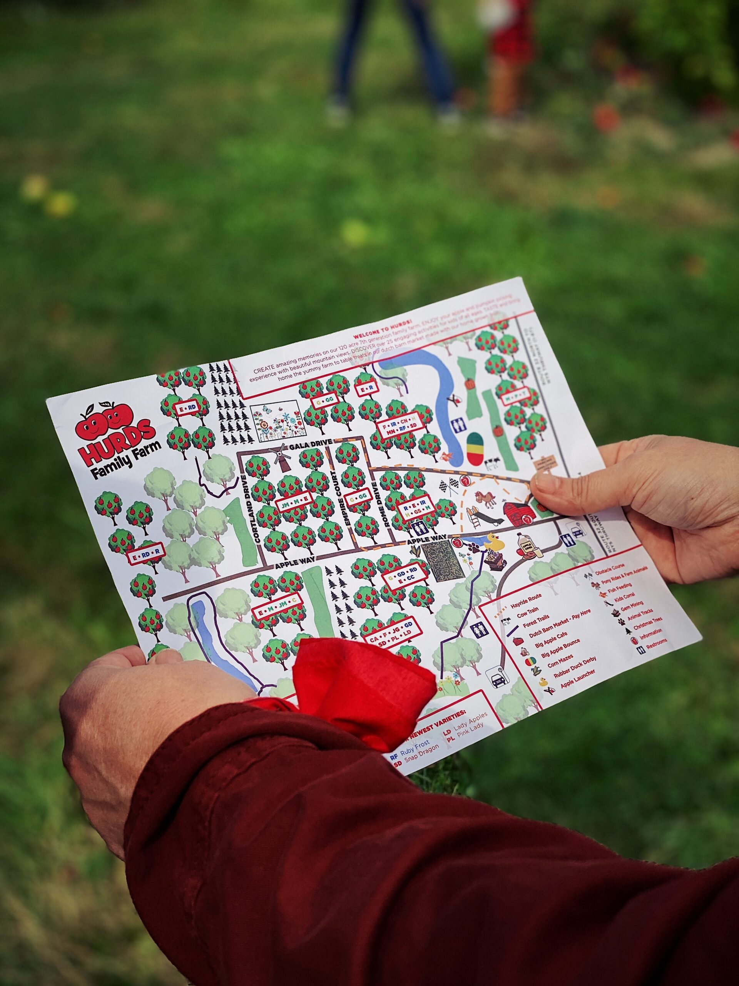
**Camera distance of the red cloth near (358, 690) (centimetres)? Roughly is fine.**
49 centimetres

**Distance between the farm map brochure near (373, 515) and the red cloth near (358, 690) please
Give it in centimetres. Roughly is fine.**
12 centimetres

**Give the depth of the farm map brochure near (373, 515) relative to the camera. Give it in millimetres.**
589 millimetres

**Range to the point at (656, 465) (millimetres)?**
605 millimetres

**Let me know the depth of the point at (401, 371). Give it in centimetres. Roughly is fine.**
61 centimetres

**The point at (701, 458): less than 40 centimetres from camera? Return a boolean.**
false

